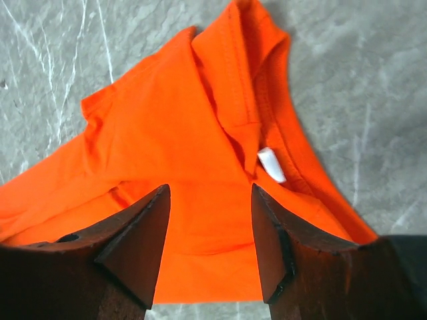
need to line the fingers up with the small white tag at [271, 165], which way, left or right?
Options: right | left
right
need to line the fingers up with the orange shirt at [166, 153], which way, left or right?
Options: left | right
left
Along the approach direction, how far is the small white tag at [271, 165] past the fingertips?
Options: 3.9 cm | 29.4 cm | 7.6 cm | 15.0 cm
3.9 cm
